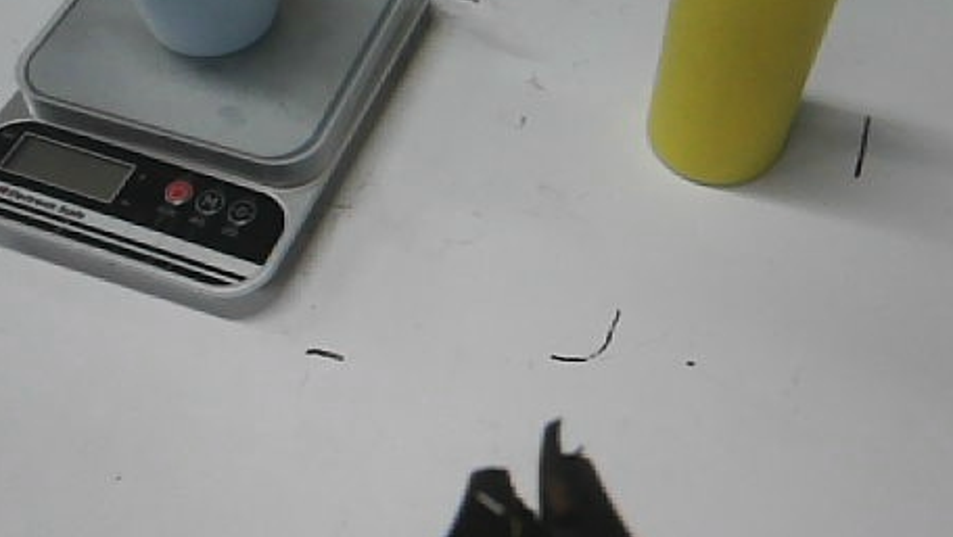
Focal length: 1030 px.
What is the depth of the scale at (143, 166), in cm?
47.0
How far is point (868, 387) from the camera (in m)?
0.41
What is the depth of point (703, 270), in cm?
44.3
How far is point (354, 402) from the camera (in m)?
0.41
